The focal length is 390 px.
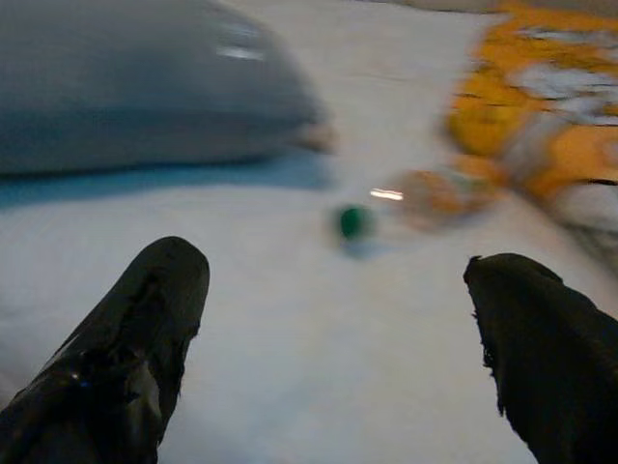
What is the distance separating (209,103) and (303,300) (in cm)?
19.0

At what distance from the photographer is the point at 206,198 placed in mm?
391

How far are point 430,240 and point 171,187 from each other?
26.1cm

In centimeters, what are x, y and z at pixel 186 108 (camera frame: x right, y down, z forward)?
(-10.9, -10.6, 34.5)

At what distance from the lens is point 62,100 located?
1.060ft

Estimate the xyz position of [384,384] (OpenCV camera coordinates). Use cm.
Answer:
(4.9, 10.1, 25.5)

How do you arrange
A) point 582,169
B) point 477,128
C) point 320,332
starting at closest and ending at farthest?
1. point 320,332
2. point 582,169
3. point 477,128

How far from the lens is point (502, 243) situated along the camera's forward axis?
1.133 ft

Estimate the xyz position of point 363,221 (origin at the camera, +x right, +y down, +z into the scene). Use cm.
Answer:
(4.7, -0.6, 34.2)

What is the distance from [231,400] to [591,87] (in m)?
0.666

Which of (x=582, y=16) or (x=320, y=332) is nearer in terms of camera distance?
(x=320, y=332)

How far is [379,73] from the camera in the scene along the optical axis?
656 mm

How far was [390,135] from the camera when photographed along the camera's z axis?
491 millimetres

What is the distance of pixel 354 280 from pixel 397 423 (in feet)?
0.363

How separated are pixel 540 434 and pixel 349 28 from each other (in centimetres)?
92.4

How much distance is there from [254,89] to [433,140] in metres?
0.240

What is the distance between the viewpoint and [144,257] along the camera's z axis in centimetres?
8.6

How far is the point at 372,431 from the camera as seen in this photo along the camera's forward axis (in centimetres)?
23.9

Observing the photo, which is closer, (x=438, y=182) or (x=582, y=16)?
(x=438, y=182)

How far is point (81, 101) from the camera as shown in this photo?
12.81 inches

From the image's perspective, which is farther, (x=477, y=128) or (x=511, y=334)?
(x=477, y=128)

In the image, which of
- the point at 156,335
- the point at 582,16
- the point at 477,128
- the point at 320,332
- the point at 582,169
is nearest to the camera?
the point at 156,335

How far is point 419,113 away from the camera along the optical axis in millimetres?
538
